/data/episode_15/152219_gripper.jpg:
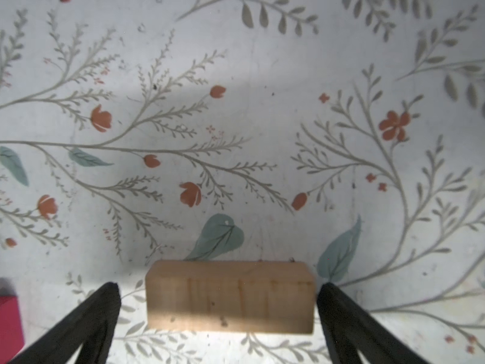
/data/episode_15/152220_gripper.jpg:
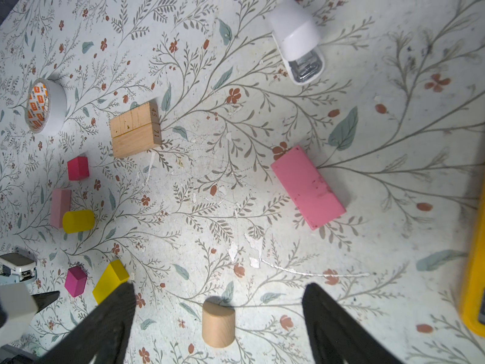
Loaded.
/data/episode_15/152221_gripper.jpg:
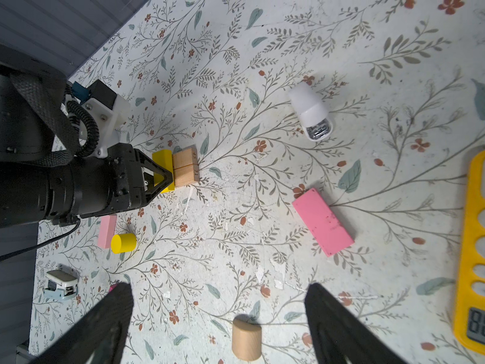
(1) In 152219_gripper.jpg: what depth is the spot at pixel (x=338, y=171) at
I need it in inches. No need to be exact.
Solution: 4 inches
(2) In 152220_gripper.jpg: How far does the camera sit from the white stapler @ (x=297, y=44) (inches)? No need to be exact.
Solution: 6 inches
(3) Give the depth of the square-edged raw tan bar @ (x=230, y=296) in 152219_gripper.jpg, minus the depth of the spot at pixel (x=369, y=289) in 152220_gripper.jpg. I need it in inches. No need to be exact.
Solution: -3 inches
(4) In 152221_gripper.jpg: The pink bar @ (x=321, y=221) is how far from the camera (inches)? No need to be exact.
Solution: 9 inches
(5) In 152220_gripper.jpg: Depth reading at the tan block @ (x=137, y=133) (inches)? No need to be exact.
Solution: 9 inches
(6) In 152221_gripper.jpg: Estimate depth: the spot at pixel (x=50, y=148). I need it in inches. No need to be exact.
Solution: 6 inches
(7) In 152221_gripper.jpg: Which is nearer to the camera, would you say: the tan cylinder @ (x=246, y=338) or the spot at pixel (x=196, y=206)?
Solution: the tan cylinder @ (x=246, y=338)
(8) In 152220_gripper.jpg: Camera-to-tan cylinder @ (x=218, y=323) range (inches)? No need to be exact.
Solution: 8 inches
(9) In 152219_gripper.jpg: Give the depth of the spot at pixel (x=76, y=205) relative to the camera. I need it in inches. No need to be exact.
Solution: 4 inches
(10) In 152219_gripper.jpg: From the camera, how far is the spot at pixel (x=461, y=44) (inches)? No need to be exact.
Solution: 4 inches
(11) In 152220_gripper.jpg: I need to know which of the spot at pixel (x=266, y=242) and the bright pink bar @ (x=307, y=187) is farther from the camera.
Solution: the spot at pixel (x=266, y=242)
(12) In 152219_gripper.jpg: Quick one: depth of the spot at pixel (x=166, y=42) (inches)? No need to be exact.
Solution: 4 inches
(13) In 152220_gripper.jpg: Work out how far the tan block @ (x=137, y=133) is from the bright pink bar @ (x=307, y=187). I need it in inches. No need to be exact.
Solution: 8 inches
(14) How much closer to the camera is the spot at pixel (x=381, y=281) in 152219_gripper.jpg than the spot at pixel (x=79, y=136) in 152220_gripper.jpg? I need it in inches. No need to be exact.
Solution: 8 inches
